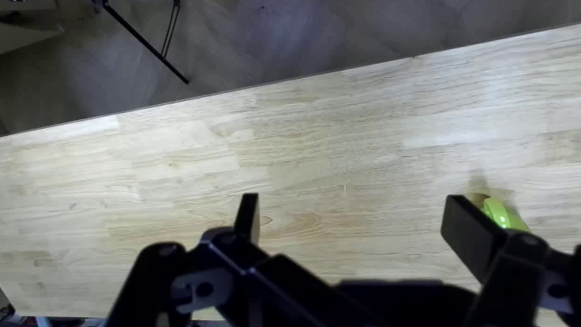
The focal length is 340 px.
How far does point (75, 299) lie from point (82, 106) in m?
1.15

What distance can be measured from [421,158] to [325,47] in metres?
0.92

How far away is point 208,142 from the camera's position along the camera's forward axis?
2.023 feet

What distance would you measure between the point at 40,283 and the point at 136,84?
0.98m

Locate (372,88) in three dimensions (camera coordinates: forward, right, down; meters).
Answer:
(0.515, 0.122, -0.112)

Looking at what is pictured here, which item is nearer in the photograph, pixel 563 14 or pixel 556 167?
pixel 556 167

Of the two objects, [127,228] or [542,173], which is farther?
[127,228]

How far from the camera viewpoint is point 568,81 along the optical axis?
1.497 feet

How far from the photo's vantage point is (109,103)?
5.502ft

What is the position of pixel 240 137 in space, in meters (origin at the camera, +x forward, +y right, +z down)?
(0.598, -0.087, -0.044)

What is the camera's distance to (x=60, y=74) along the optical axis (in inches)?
66.14

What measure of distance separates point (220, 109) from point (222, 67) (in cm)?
95.8

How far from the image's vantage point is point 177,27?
1.45 metres

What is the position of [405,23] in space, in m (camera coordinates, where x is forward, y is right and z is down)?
(1.247, 0.416, -0.507)

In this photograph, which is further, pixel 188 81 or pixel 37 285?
pixel 188 81

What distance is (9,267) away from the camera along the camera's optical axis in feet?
2.98

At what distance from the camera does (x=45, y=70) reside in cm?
169.1

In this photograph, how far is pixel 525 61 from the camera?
45.8 centimetres

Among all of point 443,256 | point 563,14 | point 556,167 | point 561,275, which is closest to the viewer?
point 561,275

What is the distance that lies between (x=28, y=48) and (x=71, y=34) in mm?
281

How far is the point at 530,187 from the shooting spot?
522mm

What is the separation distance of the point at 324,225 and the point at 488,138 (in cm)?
30.2

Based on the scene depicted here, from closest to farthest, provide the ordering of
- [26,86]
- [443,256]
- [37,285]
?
[443,256], [37,285], [26,86]
